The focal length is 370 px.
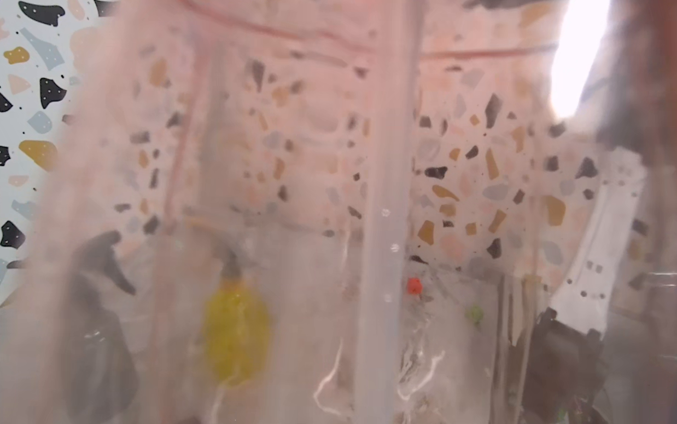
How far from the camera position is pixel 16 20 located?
1.817 ft

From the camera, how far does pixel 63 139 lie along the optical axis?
19.07 inches

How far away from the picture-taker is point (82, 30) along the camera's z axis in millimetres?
630

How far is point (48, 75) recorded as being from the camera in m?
0.600

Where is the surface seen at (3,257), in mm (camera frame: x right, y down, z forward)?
(-505, 66, 589)

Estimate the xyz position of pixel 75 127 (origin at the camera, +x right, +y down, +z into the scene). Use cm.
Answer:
(-32.7, -9.8, 48.5)

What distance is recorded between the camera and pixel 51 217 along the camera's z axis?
492mm

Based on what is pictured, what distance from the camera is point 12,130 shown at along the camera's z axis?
1.878 ft

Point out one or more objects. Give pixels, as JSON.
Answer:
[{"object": "round yellow bottle", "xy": [235, 330]}, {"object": "translucent pink plastic bottle", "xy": [298, 153]}]

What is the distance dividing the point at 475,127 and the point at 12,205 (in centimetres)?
72.2

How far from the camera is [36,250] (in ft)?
1.510

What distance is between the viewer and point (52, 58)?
601 millimetres
